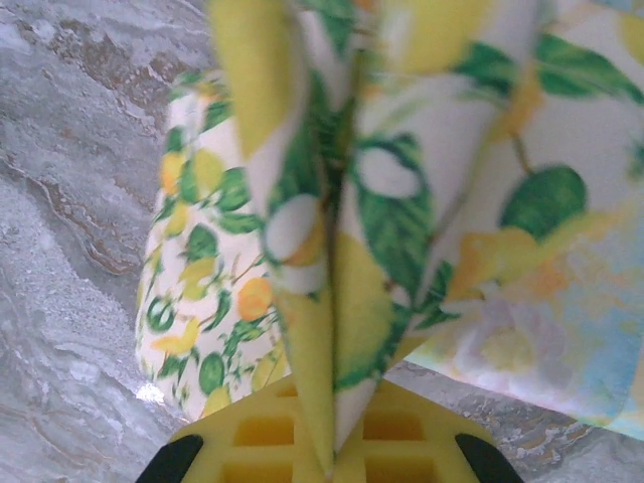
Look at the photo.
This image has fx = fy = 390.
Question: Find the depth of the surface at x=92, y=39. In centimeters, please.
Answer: about 24.1 cm

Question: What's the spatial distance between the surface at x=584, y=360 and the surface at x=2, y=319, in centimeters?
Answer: about 36.1 cm

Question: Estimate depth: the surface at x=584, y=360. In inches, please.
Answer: about 6.7 in

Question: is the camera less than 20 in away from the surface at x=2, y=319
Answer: yes

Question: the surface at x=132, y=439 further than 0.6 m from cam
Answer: no

